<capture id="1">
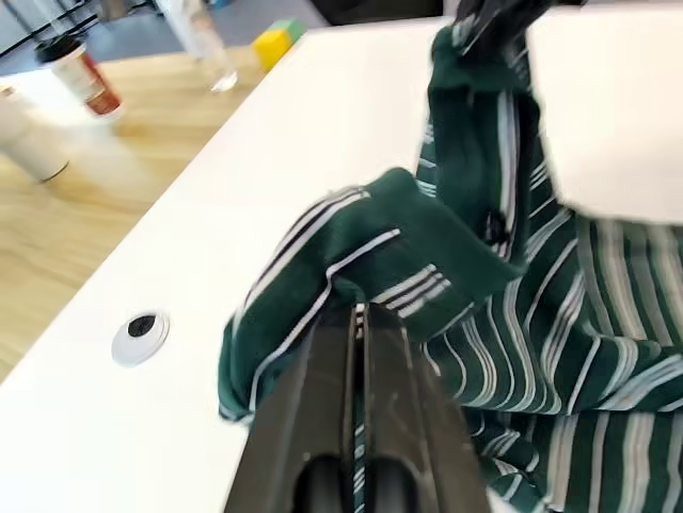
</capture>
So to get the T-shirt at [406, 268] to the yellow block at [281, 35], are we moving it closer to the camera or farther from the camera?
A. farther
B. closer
A.

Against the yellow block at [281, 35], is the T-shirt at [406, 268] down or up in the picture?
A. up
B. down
B.

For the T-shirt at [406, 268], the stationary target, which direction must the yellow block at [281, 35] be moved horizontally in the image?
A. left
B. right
B.

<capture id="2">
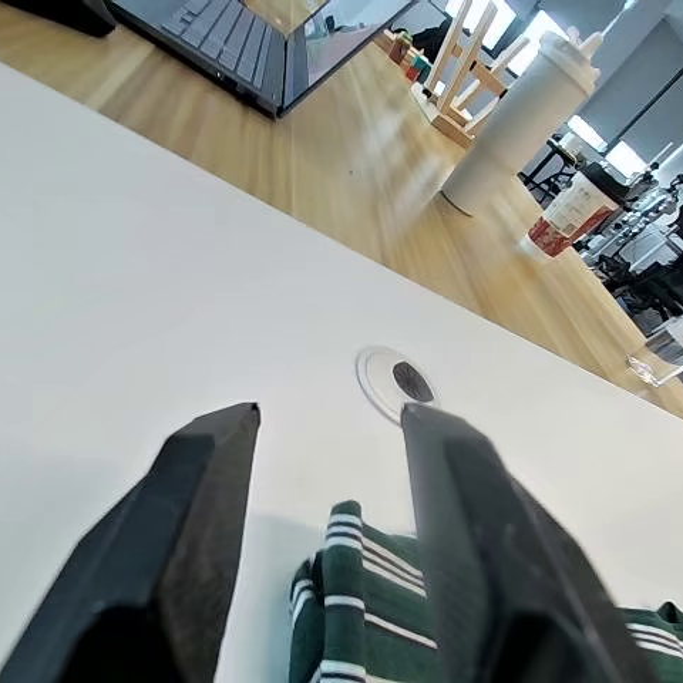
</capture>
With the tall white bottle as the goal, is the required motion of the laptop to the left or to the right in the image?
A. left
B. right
B.

